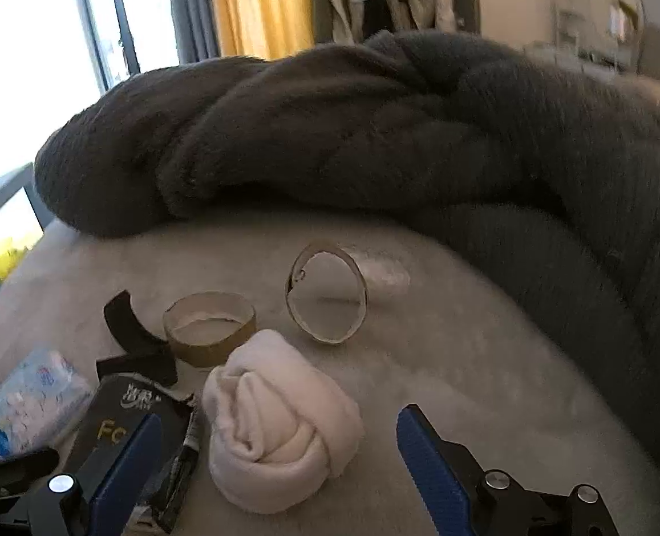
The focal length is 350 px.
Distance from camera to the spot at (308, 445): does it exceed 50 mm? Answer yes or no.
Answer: Yes
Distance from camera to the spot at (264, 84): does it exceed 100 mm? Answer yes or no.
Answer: Yes
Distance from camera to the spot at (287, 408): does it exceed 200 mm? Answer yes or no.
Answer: No
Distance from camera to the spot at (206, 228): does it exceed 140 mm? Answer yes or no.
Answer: Yes
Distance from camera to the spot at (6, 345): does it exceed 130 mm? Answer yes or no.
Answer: Yes
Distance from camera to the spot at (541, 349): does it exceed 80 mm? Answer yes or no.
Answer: Yes
